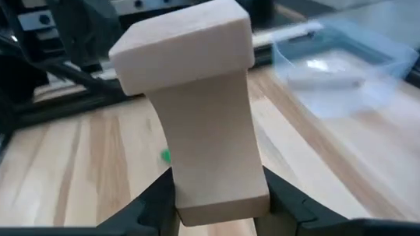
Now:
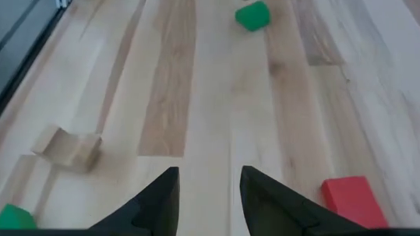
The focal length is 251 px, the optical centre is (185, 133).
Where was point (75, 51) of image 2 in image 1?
[6, 224]
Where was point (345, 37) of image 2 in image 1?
hidden
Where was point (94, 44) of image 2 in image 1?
[28, 211]
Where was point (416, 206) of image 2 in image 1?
out of view
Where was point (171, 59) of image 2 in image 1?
[109, 215]
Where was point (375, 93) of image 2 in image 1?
hidden
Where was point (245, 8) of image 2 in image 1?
[168, 150]
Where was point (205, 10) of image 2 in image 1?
[134, 152]
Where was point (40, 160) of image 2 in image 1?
out of view
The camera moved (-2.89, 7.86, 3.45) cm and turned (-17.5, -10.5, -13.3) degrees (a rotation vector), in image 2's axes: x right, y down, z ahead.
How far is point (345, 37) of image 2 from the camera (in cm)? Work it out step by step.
Same point in image 1: hidden, so can't triangulate
Estimated depth ≈ 29.7 cm
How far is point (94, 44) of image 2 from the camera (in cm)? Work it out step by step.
Same point in image 1: (28, 211)
Lens distortion: small
With the camera's turn undone = (28, 211) rotated by (17.5, 10.5, 13.3) degrees = (85, 101)
Disparity in y = 101 − 44 = 57 px
Pixels from centre = 101 − 133 = -32 px
Depth = (focal length × move down − pixels from centre × move ahead) / disparity = (251 × 7.86 − (-32) × 3.45) / 57 = (1972.86 − (-110.4)) / 57 = 2083.26 / 57 = 36.5 cm
